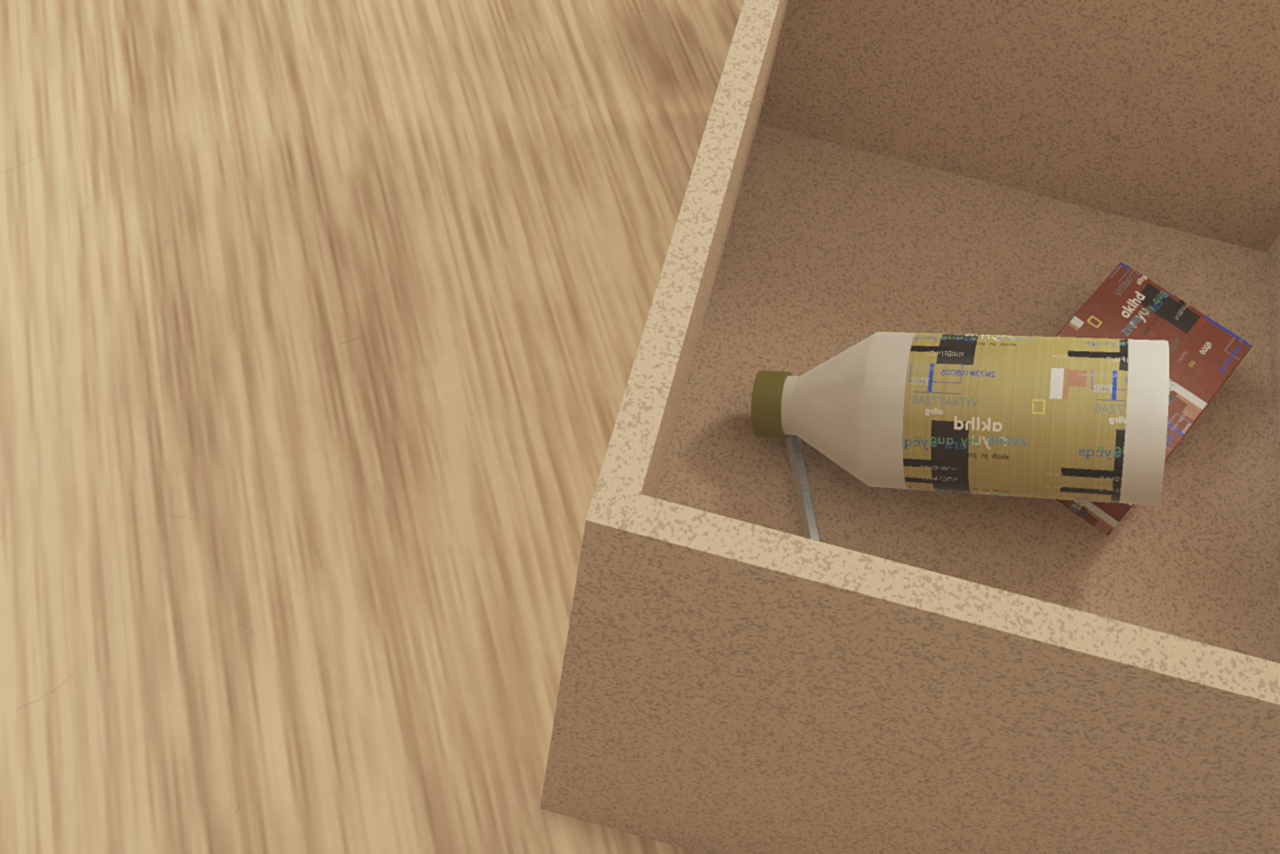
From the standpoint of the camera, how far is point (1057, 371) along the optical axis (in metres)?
0.540

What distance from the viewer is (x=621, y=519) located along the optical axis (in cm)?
33.5

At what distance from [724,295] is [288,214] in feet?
0.709

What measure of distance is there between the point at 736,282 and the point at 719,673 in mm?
316

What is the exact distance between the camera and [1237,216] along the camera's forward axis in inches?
27.77

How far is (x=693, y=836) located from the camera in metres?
0.500

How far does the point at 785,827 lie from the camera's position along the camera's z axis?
0.470m

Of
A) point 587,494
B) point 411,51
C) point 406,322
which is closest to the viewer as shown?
point 587,494

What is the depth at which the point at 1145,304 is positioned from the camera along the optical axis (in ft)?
2.143

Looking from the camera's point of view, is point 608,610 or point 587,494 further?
point 587,494

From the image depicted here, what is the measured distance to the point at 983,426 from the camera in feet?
1.785

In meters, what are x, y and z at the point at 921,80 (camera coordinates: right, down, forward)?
(0.141, -0.174, 0.683)

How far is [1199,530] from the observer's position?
0.616m

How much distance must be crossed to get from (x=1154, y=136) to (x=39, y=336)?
53.9 centimetres

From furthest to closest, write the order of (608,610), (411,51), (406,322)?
(411,51), (406,322), (608,610)

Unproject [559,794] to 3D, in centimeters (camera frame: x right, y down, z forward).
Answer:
(-2.9, 13.4, 49.7)

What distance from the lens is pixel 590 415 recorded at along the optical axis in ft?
2.025

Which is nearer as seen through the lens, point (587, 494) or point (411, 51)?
point (587, 494)

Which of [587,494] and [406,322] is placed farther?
[406,322]

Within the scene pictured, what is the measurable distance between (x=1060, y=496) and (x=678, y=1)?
1.267ft

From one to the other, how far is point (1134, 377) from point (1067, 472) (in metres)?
0.045

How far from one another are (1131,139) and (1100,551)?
21.8 cm

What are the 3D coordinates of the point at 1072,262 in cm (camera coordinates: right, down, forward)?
(22.3, -8.5, 70.0)
